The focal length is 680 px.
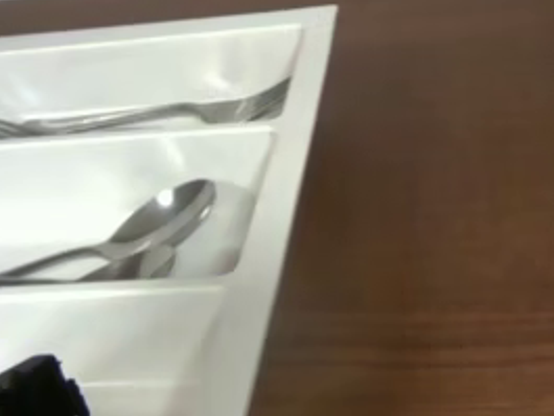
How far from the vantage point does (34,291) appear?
0.289 metres

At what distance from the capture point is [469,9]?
0.480 m

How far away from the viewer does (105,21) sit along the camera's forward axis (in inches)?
23.23

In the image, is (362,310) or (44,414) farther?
(362,310)

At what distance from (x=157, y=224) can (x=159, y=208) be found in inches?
0.53

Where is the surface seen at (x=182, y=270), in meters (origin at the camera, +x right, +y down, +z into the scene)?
(-0.043, 0.029, 0.339)

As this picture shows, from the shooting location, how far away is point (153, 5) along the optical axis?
59.7 centimetres

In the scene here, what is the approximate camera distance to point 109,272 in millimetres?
345

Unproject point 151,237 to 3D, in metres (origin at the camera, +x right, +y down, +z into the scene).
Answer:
(-0.059, 0.013, 0.345)

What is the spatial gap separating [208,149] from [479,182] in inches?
5.54

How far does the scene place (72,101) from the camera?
47.5 centimetres

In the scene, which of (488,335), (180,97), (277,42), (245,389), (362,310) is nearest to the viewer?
(245,389)

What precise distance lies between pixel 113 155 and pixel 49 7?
13.10 inches

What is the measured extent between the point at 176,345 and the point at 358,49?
263 mm

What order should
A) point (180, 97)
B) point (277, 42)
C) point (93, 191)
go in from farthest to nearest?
point (180, 97)
point (277, 42)
point (93, 191)

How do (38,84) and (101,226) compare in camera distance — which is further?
(38,84)

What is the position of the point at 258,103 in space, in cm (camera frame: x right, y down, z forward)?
(-1.1, -6.6, 42.9)

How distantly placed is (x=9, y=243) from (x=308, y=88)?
0.180 m

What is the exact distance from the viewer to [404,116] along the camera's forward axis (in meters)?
0.401

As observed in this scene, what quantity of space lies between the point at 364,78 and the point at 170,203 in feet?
0.528

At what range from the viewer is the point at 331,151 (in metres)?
0.391

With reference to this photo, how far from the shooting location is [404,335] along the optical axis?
29.0 cm

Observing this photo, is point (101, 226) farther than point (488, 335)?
Yes
